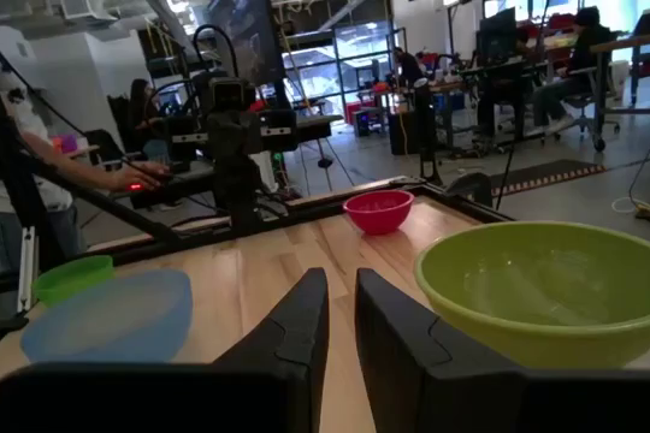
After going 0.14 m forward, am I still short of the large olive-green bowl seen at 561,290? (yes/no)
Yes.

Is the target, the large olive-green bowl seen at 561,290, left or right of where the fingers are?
That's right.

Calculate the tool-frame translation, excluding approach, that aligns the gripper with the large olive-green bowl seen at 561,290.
Go 0.229 m right and 0.132 m down.

